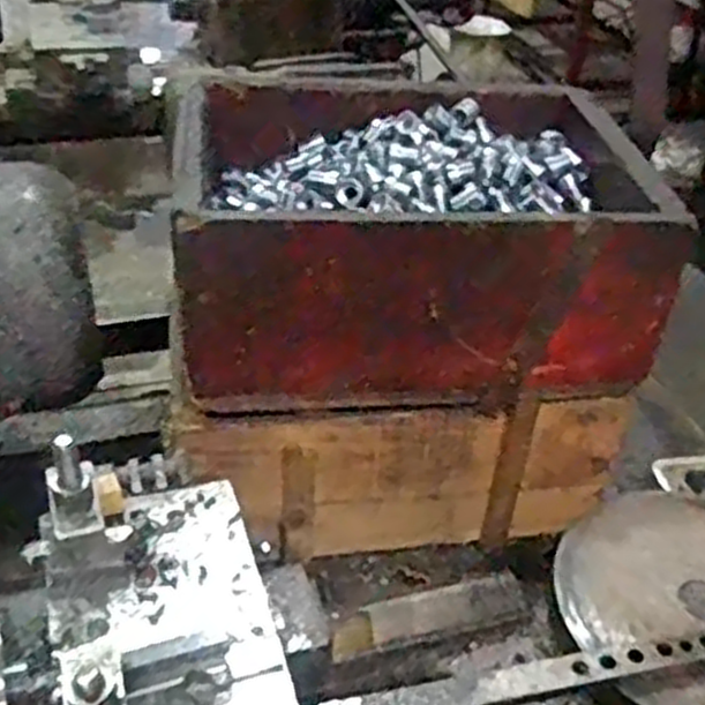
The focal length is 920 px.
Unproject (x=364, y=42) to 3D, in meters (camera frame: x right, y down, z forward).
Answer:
(0.017, -0.440, 1.317)

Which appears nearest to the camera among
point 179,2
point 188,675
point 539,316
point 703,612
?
point 188,675

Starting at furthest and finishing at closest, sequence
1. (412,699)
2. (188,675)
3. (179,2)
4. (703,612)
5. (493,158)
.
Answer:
(179,2) > (493,158) > (703,612) > (412,699) > (188,675)

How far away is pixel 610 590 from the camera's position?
58.5 cm

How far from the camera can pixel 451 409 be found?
2.285 feet

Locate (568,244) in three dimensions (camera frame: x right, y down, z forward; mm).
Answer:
(144, -73, 615)

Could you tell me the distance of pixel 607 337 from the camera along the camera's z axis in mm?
667

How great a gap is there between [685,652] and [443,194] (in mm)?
364

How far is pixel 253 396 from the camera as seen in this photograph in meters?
0.660

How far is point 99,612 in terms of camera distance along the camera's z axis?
489 mm

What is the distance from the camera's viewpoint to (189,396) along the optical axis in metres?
0.655

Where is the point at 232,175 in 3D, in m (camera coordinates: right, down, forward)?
(-0.100, -0.148, 0.779)

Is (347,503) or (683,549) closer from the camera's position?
(683,549)

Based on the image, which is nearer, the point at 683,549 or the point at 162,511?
the point at 162,511

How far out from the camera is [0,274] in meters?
0.651

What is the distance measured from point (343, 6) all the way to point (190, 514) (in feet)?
3.114

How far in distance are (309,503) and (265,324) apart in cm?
17.9

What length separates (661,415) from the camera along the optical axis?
3.099 ft

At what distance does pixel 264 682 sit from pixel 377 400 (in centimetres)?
26.3

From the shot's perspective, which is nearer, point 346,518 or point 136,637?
point 136,637

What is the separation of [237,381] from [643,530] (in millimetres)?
298

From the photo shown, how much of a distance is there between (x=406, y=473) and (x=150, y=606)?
28.5 centimetres

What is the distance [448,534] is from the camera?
2.581 feet
